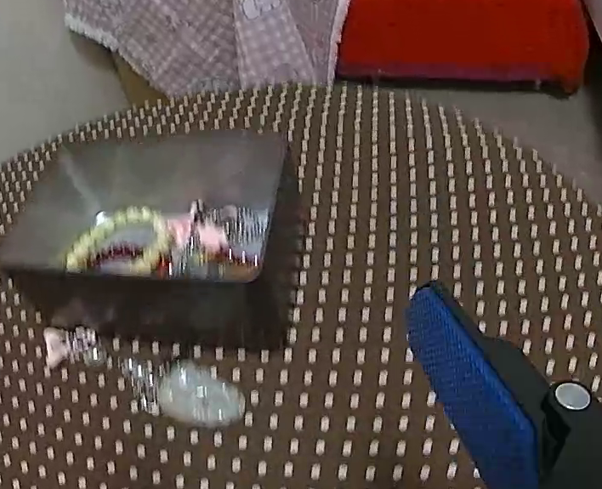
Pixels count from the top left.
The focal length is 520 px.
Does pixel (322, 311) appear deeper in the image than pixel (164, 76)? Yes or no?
no

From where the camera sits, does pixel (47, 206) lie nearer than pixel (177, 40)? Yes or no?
yes

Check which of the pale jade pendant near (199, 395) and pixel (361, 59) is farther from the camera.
pixel (361, 59)

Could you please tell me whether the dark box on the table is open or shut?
Open at the top

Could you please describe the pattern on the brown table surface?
It has rows of small, pale dashes on a brown background.

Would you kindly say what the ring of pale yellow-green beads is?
It looks like a beaded bracelet.

